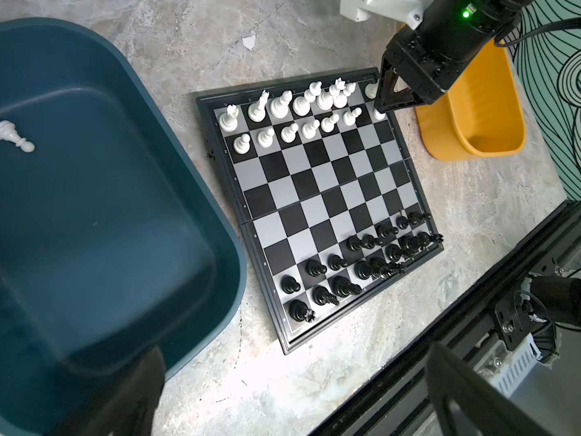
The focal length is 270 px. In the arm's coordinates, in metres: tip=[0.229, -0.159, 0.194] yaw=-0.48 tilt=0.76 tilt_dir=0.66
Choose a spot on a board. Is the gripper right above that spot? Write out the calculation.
Board: pixel (314, 191)
Where the gripper would land: (230, 306)
Gap right in the image ~ 0.095 m
Gap up in the image ~ 0.103 m
Image right, in the arm's axes = (cos(yaw), sin(yaw)) = (cos(-0.48), sin(-0.48)) = (0.887, -0.462)
Image up, in the arm's axes = (-sin(yaw), cos(yaw)) = (0.462, 0.887)
Move = gap right * image right + gap up * image up = 0.095 * (0.887, -0.462) + 0.103 * (0.462, 0.887) = (0.132, 0.047) m
New position = tip + move = (0.229, -0.159) + (0.132, 0.047) = (0.361, -0.112) m
Length of the move = sqrt(0.132**2 + 0.047**2) = 0.140 m
Lined up (within 0.02 m)? 0.140 >= 0.02, so no
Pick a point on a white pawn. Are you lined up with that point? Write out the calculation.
White pawn: pixel (3, 132)
Where the gripper would land: (230, 306)
Gap right in the image ~ -0.175 m
Gap up in the image ~ 0.126 m
Image right, in the arm's axes = (cos(yaw), sin(yaw)) = (cos(-0.48), sin(-0.48)) = (0.887, -0.462)
Image up, in the arm's axes = (-sin(yaw), cos(yaw)) = (0.462, 0.887)
Move = gap right * image right + gap up * image up = -0.175 * (0.887, -0.462) + 0.126 * (0.462, 0.887) = (-0.097, 0.193) m
New position = tip + move = (0.229, -0.159) + (-0.097, 0.193) = (0.132, 0.034) m
Length of the move = sqrt((-0.097)**2 + 0.193**2) = 0.216 m
Lined up (within 0.02 m)? 0.216 >= 0.02, so no
